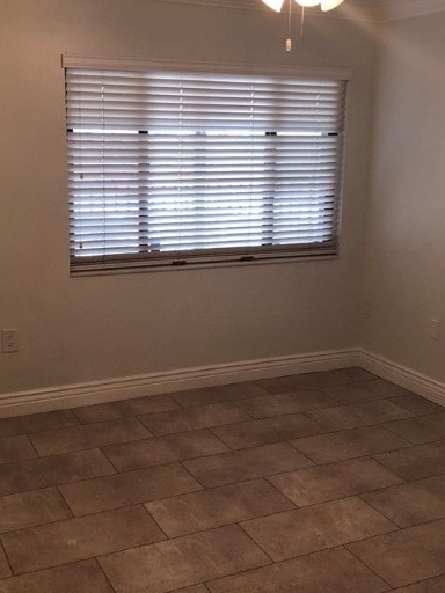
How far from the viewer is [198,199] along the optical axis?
4.26 meters

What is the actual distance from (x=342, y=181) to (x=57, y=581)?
3.12 meters

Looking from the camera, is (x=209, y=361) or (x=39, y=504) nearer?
(x=39, y=504)

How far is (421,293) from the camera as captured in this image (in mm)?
4449

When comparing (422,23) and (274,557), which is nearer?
(274,557)

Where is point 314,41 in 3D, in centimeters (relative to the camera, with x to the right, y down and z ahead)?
(58, -162, 436)

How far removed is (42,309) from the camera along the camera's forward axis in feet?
12.9

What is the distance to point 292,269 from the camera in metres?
4.66

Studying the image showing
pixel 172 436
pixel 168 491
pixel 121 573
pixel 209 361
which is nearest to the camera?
pixel 121 573

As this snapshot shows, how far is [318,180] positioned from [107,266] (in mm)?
1551

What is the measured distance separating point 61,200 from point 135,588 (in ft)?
6.93

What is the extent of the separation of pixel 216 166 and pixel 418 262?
1.41 meters

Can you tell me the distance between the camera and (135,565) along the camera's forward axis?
2695 millimetres

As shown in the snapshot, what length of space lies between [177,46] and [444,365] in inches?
98.0

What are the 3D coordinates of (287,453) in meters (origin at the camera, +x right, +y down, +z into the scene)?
(0.33, 0.80, 3.65)

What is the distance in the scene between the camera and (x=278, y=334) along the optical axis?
472cm

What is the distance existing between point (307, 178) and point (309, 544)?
2.47 m

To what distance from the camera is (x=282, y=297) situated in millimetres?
4663

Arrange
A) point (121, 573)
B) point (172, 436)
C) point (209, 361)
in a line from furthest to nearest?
point (209, 361) → point (172, 436) → point (121, 573)

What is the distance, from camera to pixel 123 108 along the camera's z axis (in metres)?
3.91

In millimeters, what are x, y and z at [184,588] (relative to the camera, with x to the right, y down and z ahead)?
(-138, 1054, 2584)

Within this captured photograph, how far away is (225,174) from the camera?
4.30 meters

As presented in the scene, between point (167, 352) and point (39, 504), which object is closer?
point (39, 504)
